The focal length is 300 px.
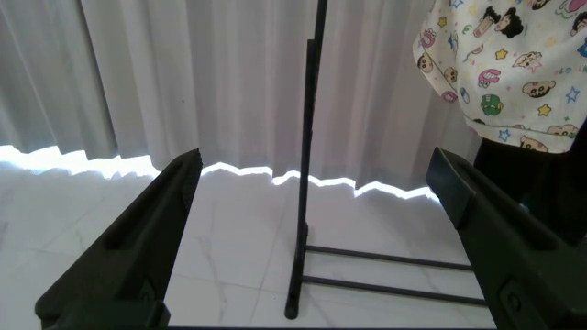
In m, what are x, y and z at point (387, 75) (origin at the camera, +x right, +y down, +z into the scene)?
(0.395, -0.376, 1.234)

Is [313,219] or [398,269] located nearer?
[398,269]

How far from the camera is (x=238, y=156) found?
150.2 cm

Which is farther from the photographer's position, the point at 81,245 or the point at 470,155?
the point at 470,155

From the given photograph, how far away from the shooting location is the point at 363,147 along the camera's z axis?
1.373 m

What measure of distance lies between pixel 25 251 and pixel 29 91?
73.8cm

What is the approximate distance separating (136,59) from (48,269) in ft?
2.702

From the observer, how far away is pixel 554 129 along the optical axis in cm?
58.5

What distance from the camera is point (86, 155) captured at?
4.727ft

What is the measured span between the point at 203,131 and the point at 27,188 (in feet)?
2.645

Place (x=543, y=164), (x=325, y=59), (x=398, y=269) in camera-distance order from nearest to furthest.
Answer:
(x=543, y=164), (x=398, y=269), (x=325, y=59)

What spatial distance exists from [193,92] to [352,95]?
69.3 centimetres

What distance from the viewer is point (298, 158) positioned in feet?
4.828

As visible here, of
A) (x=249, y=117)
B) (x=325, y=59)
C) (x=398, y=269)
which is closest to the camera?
(x=398, y=269)

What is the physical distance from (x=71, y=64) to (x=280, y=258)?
3.833 ft

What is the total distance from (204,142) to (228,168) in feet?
0.606

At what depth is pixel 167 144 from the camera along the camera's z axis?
1.389 metres

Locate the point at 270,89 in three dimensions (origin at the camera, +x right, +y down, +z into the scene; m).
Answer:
(-0.097, -0.337, 1.310)

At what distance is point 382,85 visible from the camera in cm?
125.1

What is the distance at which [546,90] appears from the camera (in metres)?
0.584

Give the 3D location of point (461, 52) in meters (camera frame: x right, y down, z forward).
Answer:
(0.405, -0.272, 0.708)

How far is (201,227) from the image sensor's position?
1.196 metres

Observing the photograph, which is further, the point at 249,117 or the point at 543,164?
the point at 249,117
